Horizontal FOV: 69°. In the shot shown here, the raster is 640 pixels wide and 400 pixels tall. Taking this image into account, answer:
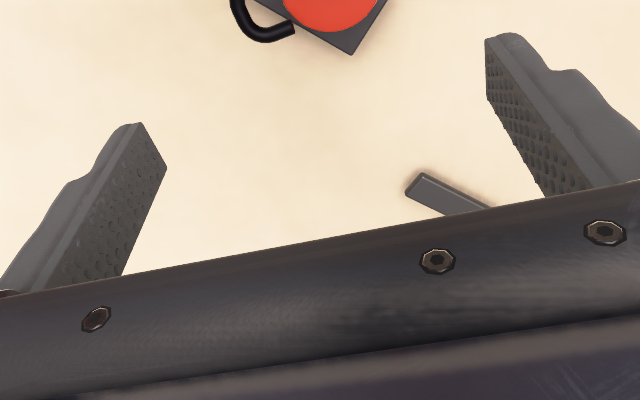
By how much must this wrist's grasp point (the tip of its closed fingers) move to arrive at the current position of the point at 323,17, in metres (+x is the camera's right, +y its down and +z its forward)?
(0.005, -0.065, 0.089)

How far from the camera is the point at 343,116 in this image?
359mm

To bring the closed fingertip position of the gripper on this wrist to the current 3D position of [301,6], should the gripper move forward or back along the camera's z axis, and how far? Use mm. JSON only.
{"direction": "forward", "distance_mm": 86}

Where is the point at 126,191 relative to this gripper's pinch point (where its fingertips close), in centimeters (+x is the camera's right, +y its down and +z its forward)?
(-5.4, 2.7, -1.6)

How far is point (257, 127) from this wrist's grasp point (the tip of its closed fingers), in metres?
0.218

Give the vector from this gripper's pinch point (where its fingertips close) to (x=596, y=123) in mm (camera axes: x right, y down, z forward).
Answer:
(59, 14, -59)

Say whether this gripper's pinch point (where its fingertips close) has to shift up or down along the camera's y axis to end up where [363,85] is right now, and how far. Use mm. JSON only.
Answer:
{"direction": "up", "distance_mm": 54}

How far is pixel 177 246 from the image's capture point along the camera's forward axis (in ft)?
1.463

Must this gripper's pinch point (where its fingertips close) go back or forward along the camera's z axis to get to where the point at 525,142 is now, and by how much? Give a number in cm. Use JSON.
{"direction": "back", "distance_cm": 3.8}

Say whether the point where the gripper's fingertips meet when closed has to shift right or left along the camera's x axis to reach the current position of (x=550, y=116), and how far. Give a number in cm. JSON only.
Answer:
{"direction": "right", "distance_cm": 5.3}

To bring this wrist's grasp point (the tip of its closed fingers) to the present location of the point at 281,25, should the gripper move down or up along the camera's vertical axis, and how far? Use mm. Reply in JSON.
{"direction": "up", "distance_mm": 60}

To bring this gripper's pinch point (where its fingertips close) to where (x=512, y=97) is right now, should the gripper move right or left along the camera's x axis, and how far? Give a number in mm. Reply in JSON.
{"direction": "right", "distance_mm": 52}

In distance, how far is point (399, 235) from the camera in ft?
0.221

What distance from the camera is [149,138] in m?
0.159

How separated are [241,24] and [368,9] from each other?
65mm

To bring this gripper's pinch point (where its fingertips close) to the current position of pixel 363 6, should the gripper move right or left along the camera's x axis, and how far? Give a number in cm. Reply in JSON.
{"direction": "right", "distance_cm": 2.5}

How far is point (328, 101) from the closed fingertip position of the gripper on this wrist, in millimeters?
203

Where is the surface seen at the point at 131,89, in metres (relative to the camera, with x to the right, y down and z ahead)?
(-0.139, -0.081, 0.345)
